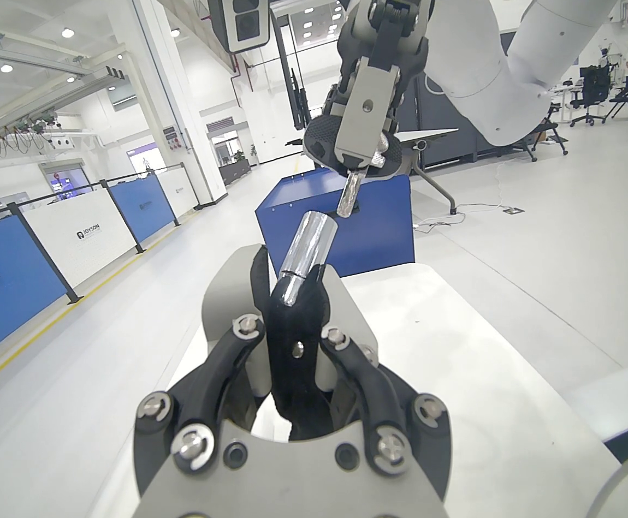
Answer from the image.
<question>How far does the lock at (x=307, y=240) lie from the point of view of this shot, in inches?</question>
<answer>Approx. 5.1 in.</answer>
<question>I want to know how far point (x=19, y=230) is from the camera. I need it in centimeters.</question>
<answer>Approx. 228.6 cm.</answer>
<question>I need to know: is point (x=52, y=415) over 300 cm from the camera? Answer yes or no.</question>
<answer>No.</answer>
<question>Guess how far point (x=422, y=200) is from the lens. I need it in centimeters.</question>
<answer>Approx. 313.9 cm.</answer>
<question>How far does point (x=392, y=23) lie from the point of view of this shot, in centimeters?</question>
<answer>Approx. 13.0 cm.</answer>
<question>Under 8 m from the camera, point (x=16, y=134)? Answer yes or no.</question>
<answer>Yes.</answer>
